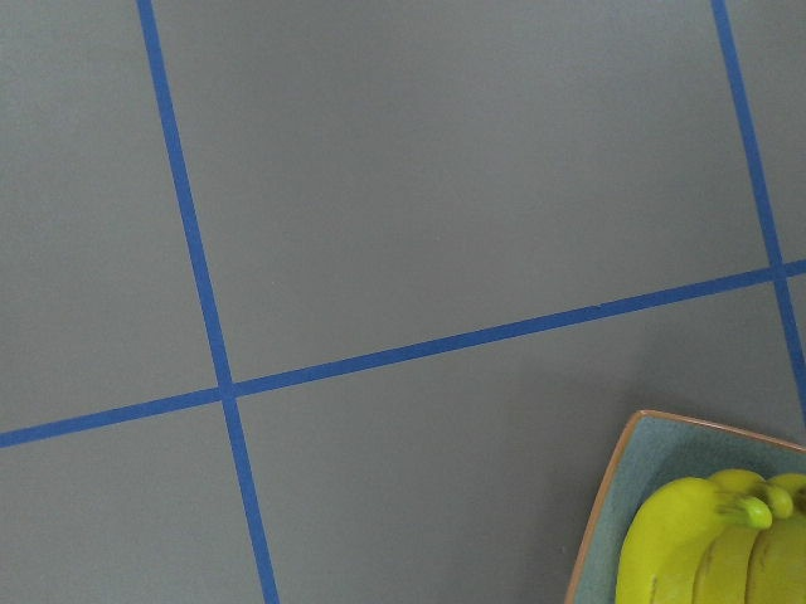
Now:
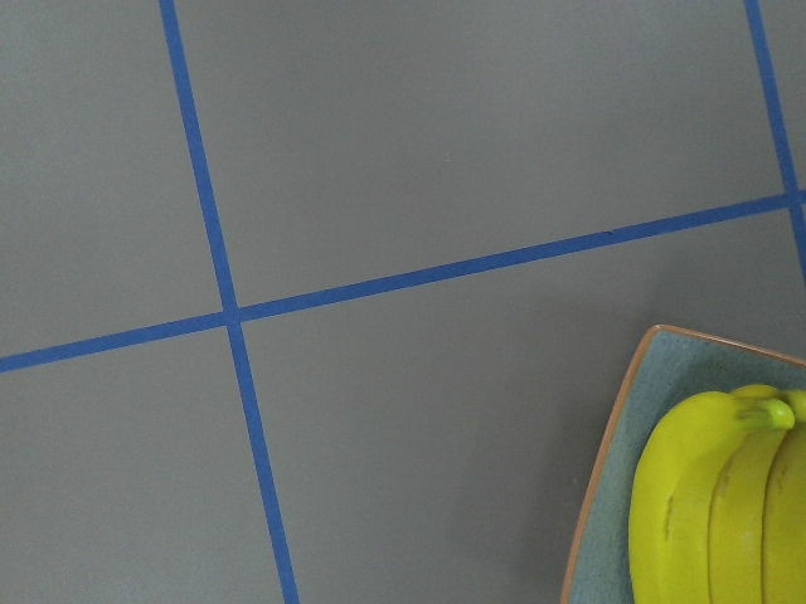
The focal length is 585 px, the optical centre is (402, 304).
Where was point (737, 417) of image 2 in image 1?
[717, 511]
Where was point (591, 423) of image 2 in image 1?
[579, 493]
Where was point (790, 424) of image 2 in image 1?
[767, 524]
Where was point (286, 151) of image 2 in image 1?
[280, 230]
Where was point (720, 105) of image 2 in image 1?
[705, 180]
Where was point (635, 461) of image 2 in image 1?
[621, 539]
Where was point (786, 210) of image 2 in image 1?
[771, 284]
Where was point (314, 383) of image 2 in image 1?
[308, 456]
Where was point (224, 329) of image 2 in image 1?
[219, 404]
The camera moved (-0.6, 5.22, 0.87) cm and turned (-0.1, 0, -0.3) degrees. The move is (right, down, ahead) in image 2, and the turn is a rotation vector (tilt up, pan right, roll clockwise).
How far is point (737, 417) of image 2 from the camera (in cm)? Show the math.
In image 1: (717, 511)
Lens distortion: small
Corrected for the turn = (717, 511) rotated by (0.1, 0, 0.3) degrees = (716, 511)
Disparity in y = 511 - 417 = 94 px
Pixels from centre = 511 - 304 = 207 px
Depth = (focal length × move down - pixels from centre × move ahead) / disparity = (585 × 5.22 - 207 × 0.87) / 94 = (3053.7 - 180.09) / 94 = 2873.61 / 94 = 30.6 cm
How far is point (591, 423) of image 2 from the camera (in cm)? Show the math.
In image 1: (579, 493)
Lens distortion: small
Corrected for the turn = (579, 493) rotated by (0.1, 0, 0.3) degrees = (578, 493)
Disparity in y = 493 - 423 = 70 px
Pixels from centre = 493 - 304 = 189 px
Depth = (focal length × move down - pixels from centre × move ahead) / disparity = (585 × 5.22 - 189 × 0.87) / 70 = (3053.7 - 164.43) / 70 = 2889.27 / 70 = 41.3 cm
